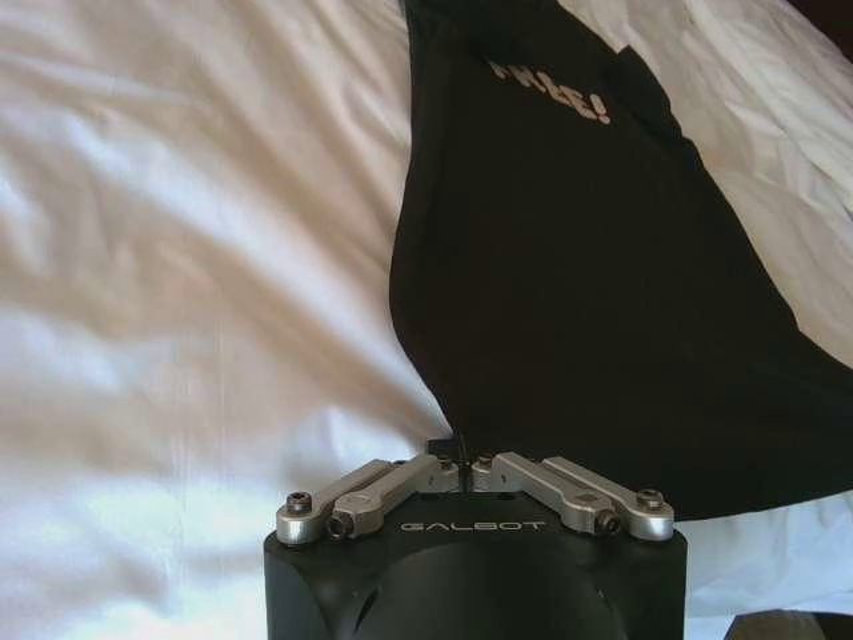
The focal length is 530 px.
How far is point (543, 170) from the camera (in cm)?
45.5
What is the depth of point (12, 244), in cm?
21.3
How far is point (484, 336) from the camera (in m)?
0.32
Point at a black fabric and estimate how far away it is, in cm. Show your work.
Pixel: (591, 314)
Edge pixels: (411, 38), (727, 513)
Span in the image = √((727 − 411)² + (513 − 38)²) = 571 px
Real span ≈ 43.9 cm
Distance = focal length × real span ÷ span in the image = 530 × 43.9 ÷ 571 = 40.7 cm
